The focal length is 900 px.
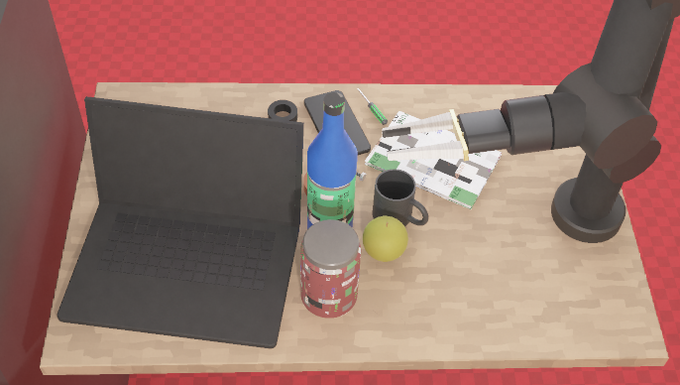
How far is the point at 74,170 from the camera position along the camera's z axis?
5.679 ft

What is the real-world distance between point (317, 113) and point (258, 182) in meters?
0.266

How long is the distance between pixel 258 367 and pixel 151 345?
164 mm

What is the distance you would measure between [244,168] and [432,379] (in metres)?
1.070

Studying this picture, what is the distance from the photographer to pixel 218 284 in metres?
1.410

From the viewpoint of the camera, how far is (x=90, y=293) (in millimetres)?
1395

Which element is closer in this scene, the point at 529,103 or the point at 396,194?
the point at 529,103

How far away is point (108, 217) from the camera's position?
1.484 m

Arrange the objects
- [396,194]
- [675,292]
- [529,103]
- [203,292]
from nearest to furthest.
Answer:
[529,103]
[203,292]
[396,194]
[675,292]

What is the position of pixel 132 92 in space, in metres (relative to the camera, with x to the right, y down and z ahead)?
(-0.386, -0.185, 1.678)

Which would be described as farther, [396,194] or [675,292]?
[675,292]

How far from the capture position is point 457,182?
5.106 feet

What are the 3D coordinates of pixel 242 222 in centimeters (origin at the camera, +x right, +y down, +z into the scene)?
(-16.1, 5.0, 148.6)

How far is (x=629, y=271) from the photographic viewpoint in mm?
1462

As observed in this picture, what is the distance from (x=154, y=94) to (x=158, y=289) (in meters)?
0.435

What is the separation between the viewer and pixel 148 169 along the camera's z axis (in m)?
1.445

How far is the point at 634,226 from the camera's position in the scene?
8.508 ft
